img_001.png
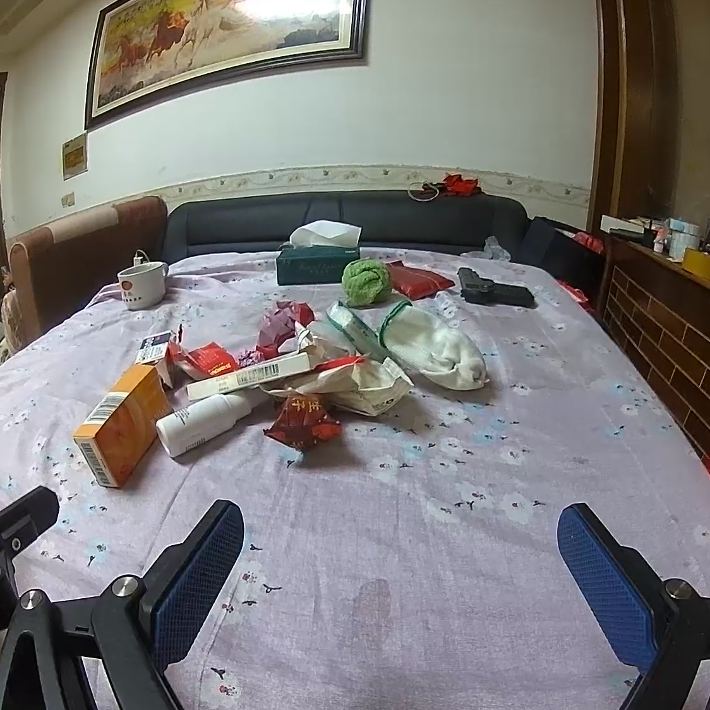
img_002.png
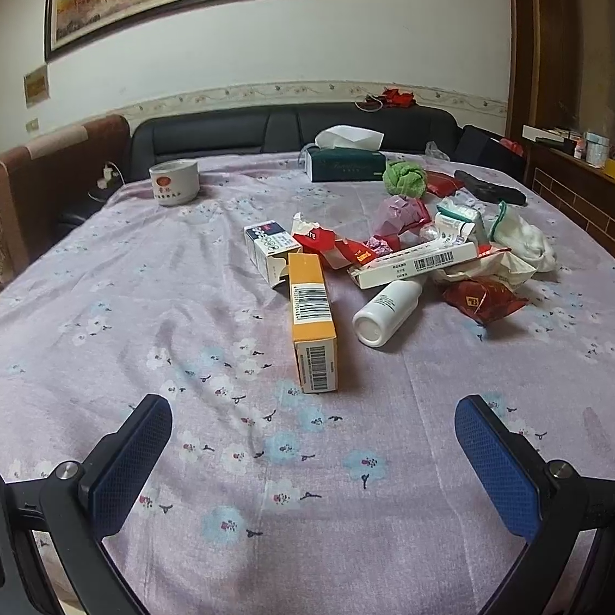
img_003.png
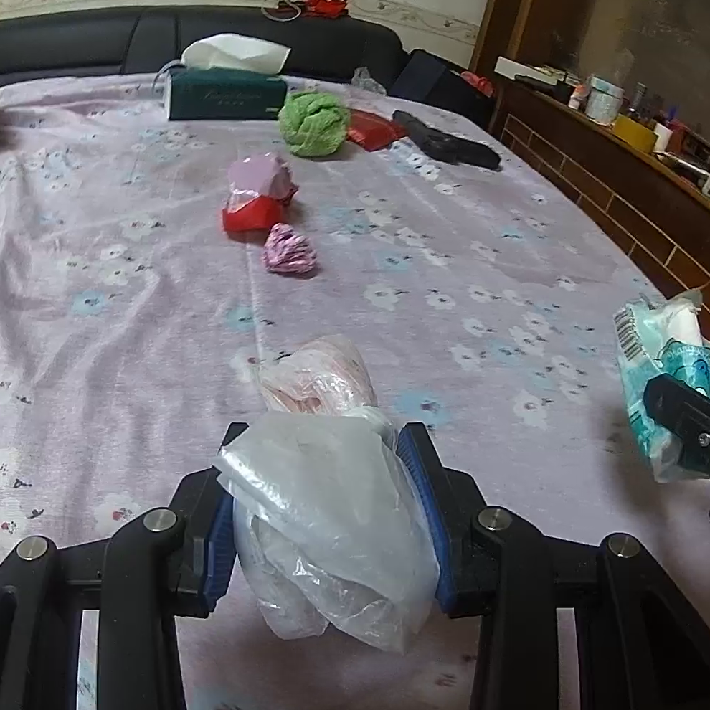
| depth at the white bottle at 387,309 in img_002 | 24 cm |
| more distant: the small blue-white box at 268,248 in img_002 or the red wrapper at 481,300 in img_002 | the small blue-white box |
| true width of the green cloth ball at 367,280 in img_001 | 7 cm |
